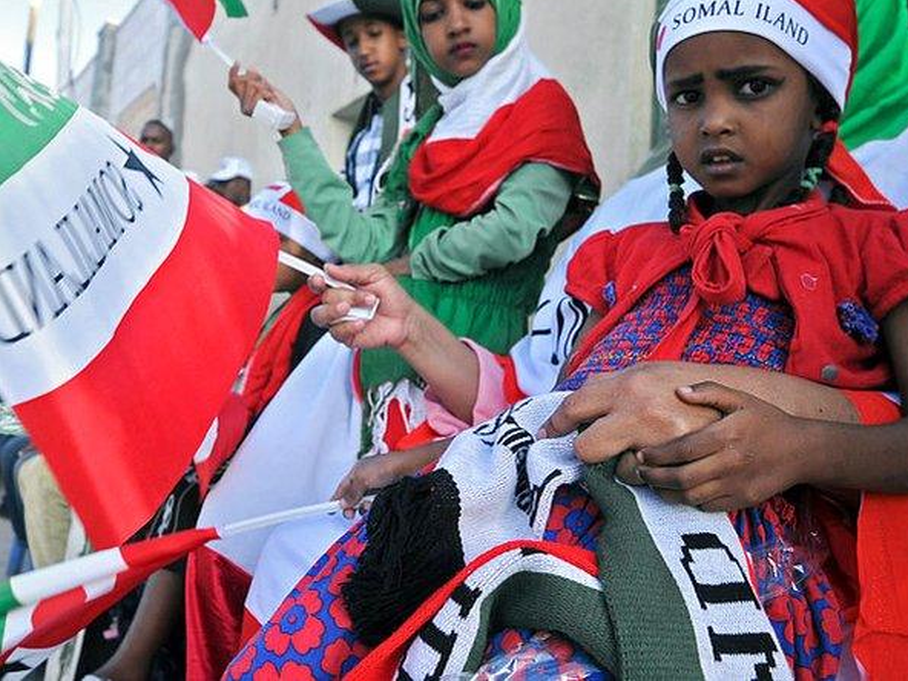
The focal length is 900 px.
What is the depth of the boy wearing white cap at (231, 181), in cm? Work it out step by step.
Edge pixels: (211, 173), (250, 200)
Real size ≈ 30.4 cm
Apparent size = √((250 - 211)² + (200 - 173)²) = 47 px
Distance = focal length · real size / apparent size = 900 · 30.4 / 47 = 582.1 cm
